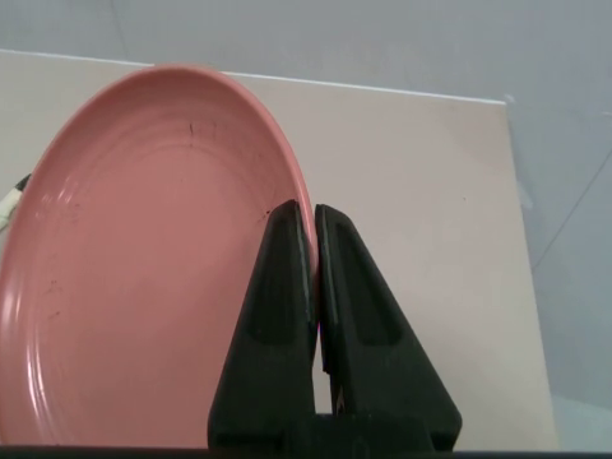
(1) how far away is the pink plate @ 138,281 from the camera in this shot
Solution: 0.172 metres
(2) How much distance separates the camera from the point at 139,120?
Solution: 0.175 metres
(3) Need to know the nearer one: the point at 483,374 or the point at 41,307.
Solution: the point at 41,307
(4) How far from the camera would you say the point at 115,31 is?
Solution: 0.681 metres
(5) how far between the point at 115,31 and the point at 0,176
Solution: 0.324 metres
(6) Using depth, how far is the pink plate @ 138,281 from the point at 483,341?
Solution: 0.329 metres
